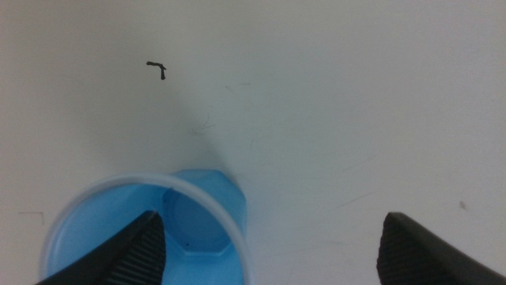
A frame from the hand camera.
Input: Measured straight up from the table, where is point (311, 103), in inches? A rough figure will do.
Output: Its height is 0 inches.
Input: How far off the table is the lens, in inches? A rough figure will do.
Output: The camera is at 7 inches.
